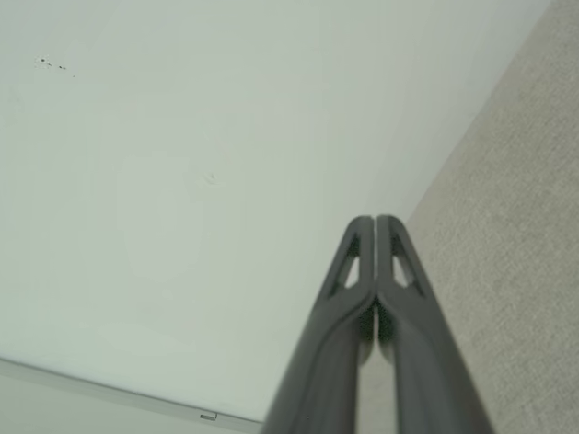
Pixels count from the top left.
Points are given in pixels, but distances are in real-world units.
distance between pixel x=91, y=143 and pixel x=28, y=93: 10.5 centimetres.
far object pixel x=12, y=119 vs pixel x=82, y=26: Pixel x=12, y=119.
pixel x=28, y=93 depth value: 70.4 centimetres.
